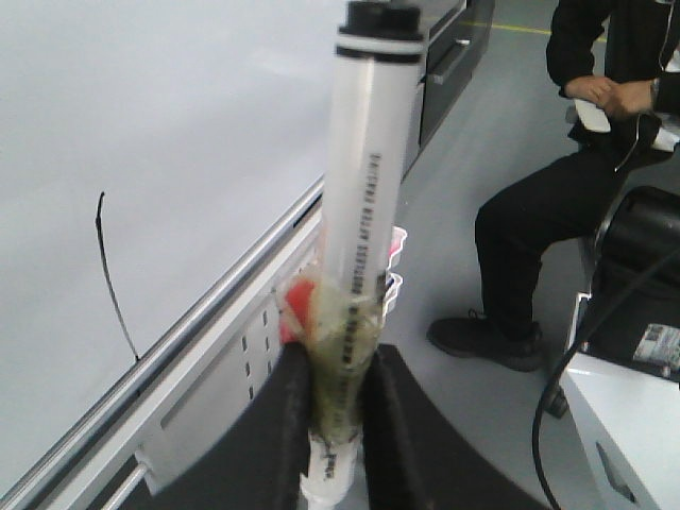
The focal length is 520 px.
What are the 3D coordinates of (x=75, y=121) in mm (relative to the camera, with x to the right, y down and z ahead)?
(-143, -61, 286)

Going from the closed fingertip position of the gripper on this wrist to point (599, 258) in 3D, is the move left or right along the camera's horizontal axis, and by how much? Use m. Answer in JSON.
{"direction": "right", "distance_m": 0.236}

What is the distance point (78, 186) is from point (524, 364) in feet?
4.380

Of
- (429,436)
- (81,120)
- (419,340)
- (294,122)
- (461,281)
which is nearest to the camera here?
(429,436)

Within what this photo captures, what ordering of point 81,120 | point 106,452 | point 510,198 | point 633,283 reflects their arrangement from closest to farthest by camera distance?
point 81,120 → point 106,452 → point 633,283 → point 510,198

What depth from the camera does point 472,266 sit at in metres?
1.751

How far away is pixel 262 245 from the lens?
517mm

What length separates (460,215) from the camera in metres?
1.981

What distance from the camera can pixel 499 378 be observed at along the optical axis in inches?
55.31

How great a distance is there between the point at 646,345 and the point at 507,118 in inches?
90.62

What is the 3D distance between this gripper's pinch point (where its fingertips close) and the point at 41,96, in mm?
234

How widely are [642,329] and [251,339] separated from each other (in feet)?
1.252

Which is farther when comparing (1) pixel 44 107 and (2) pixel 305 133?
(2) pixel 305 133

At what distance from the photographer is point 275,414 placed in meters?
0.082

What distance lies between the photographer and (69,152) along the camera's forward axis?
28.8 cm

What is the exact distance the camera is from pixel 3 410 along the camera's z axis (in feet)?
0.972

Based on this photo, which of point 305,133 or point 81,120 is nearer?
point 81,120

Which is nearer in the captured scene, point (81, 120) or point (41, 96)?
point (41, 96)

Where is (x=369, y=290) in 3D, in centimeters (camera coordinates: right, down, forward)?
(0.6, 1.1, 10.3)

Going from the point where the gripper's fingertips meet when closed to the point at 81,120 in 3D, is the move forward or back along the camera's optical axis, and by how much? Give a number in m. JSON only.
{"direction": "forward", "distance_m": 0.173}

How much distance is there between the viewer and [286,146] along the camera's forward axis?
0.509 m

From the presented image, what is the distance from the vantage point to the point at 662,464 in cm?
46.3

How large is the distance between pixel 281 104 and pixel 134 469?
337mm

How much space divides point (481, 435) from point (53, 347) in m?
1.170

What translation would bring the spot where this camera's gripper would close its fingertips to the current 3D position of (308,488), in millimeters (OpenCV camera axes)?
(-7, 30, 14)

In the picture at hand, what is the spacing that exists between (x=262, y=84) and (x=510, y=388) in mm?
1197

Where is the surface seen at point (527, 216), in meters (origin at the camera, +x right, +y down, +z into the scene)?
(0.402, -0.037, 1.132)
